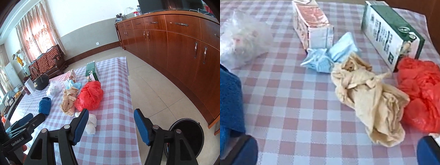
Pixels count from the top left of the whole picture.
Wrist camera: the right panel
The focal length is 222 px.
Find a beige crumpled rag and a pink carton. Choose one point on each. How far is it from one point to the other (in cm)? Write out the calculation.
Beige crumpled rag: pixel (370, 95), depth ≈ 20.2 cm
Pink carton: pixel (312, 24), depth ≈ 28.1 cm
Difference in the image plane ≈ 10.5 cm
Depth difference = 28.1 - 20.2 = 7.9 cm
Distance = √(difference in the image plane² + depth difference²) = √(10.5² + 7.9²) = 13.1 cm
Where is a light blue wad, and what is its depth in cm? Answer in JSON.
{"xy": [330, 55], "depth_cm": 27.0}
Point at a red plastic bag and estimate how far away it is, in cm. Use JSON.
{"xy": [430, 99], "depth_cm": 20.1}
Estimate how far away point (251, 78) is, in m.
0.264
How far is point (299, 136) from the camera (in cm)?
20.7
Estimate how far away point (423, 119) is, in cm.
19.5
